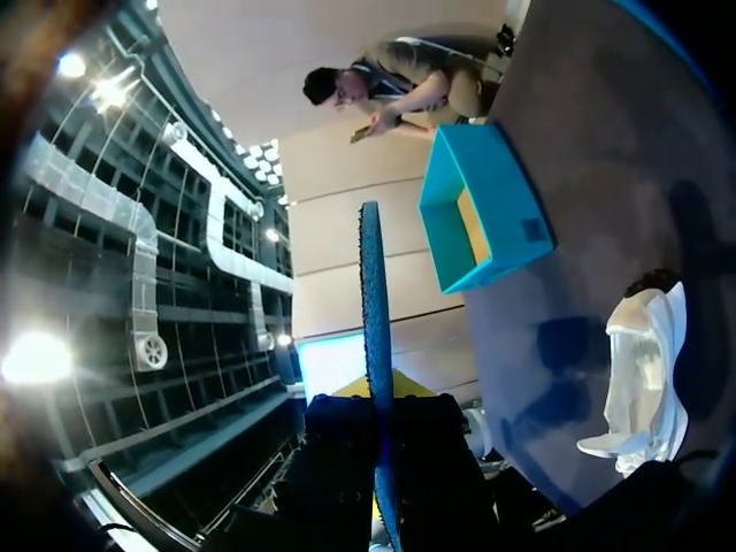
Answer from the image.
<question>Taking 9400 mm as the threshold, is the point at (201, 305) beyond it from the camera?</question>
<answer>no</answer>
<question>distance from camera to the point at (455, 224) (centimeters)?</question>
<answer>74.3 cm</answer>
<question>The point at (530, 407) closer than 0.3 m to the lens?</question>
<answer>no</answer>
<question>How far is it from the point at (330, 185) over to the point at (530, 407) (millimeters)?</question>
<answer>2480 mm</answer>
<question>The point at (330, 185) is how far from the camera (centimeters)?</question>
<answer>234.9 cm</answer>
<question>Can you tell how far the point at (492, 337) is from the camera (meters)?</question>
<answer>0.705 m</answer>
